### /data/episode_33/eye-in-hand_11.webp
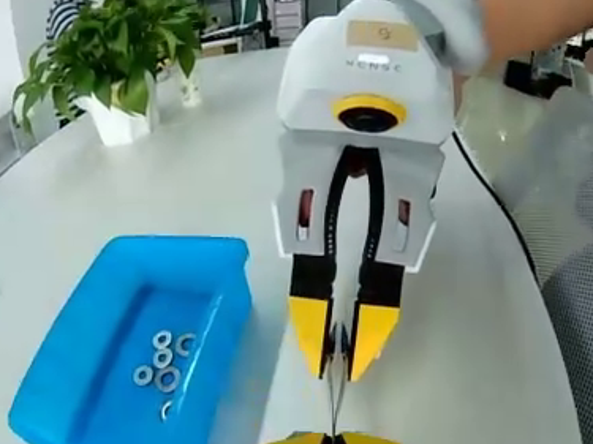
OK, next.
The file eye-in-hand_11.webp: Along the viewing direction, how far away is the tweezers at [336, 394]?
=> 6.9 inches
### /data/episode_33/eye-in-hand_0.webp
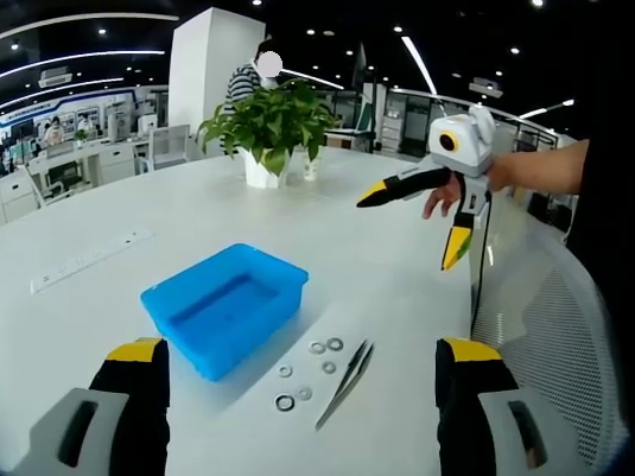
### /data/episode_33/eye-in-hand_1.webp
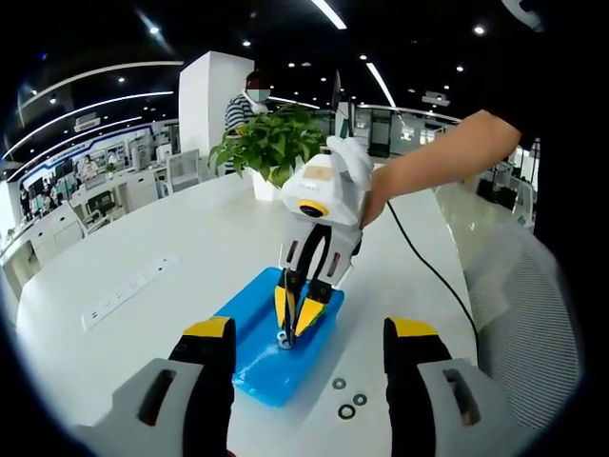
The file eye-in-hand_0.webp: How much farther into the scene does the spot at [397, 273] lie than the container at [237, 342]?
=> 7.7 inches
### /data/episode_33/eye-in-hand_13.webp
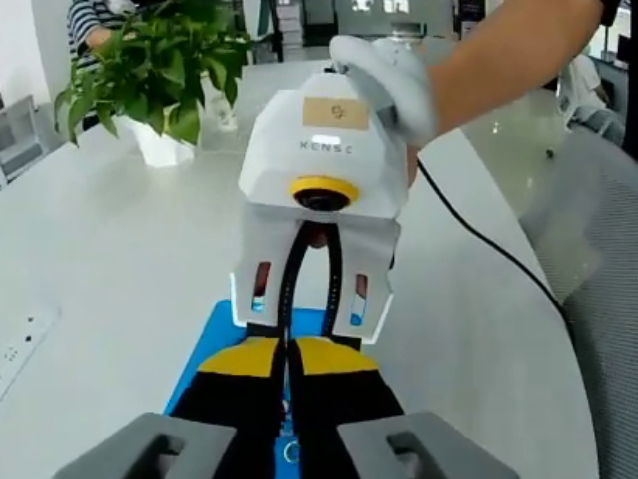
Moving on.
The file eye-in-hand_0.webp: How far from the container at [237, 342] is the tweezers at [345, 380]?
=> 4.5 inches
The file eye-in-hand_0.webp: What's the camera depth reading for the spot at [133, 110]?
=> 155.0 inches
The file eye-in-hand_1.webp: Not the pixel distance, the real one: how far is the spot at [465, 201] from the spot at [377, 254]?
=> 177.0 inches
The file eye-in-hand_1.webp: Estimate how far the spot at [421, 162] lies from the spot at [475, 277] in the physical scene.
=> 11.7 inches
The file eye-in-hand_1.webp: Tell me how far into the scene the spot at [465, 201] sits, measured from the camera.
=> 133.3 inches
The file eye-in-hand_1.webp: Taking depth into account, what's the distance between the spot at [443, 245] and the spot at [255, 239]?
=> 18.8 inches
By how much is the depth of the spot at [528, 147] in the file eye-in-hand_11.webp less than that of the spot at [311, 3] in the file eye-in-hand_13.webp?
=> 182.6 inches
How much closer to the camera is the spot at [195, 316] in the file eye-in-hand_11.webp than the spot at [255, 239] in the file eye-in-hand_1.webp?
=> 9.3 inches
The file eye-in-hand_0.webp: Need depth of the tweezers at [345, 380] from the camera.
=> 8.9 inches
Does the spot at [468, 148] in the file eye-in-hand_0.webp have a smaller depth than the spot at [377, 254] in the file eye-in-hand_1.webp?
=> Yes
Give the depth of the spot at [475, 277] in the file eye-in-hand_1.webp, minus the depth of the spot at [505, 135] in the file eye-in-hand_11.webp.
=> -91.4 inches
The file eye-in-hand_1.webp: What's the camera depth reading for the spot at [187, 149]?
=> 111.3 inches
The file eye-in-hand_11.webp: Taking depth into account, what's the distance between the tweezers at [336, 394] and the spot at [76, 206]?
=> 17.4 inches
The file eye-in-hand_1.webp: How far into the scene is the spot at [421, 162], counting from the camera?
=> 8.6 inches
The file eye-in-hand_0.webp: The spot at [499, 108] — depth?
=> 164.4 inches
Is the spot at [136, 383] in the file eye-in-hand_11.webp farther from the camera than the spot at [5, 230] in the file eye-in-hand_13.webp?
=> No
